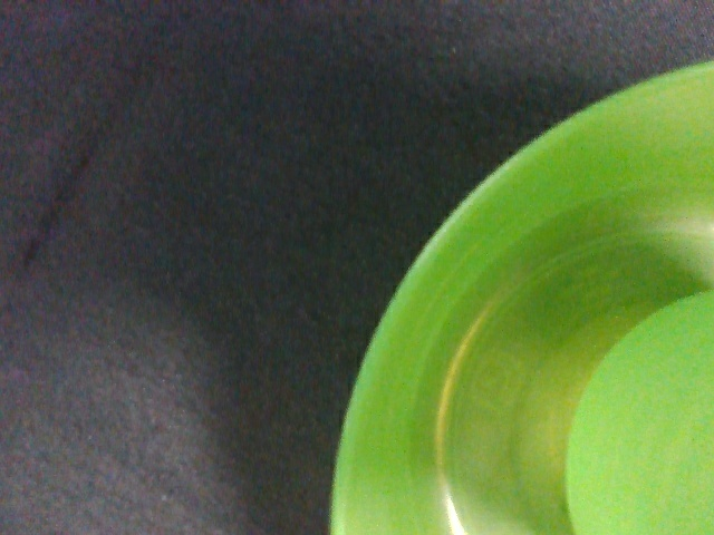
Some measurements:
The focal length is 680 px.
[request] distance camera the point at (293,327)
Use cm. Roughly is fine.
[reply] 13 cm.
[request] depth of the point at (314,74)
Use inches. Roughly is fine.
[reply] 5 in.
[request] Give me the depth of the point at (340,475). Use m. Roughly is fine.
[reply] 0.08 m.
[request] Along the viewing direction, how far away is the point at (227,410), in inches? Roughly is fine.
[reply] 5 in.
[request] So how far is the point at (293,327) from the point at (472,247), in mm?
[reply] 43 mm.
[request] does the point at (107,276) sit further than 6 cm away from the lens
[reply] Yes.
